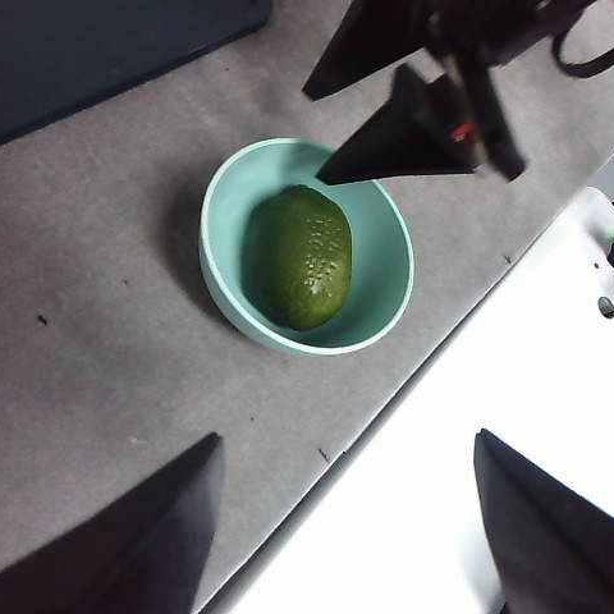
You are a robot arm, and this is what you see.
Estimate how far the avocado near <301, 255> sits to the left or right of the gripper tips. I need it in cm.
Answer: Left 2.7 cm
